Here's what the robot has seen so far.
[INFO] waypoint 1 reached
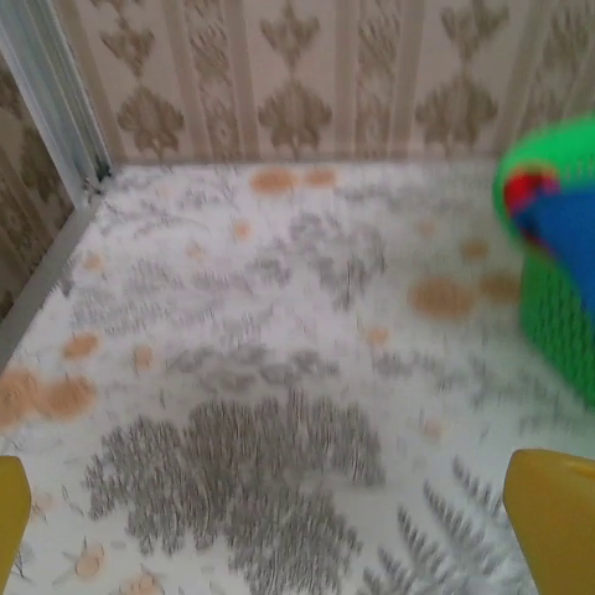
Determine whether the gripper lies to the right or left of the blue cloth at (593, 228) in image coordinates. Left.
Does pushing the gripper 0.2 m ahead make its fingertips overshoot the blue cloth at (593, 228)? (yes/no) Yes.
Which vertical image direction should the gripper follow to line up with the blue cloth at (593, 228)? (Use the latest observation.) Up.
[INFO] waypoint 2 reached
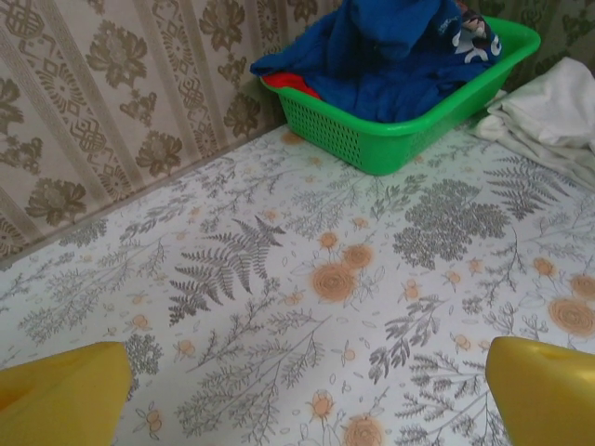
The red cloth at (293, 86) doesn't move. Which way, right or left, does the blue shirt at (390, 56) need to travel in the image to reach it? Left.
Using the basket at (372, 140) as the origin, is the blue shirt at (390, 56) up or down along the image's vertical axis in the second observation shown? Up.
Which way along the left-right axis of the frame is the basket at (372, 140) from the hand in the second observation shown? Right.
